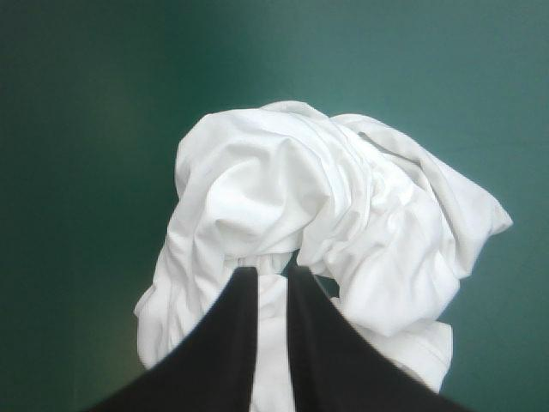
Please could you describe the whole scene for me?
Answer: A crumpled piece of white cloth, possibly a garment, lies in a loose heap on a plain dark green surface. Two dark gripper fingers reach in from the bottom edge of the photo, in front of the cloth. The surface around it is otherwise empty.
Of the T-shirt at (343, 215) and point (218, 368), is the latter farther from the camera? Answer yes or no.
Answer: no
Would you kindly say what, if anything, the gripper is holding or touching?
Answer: The gripper doesn't appear to be gripping anything, as its two fingers are apart in front of the crumpled white cloth, though whether they touch it isn't clear.
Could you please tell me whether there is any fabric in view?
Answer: Yes, there is some fabric in view.
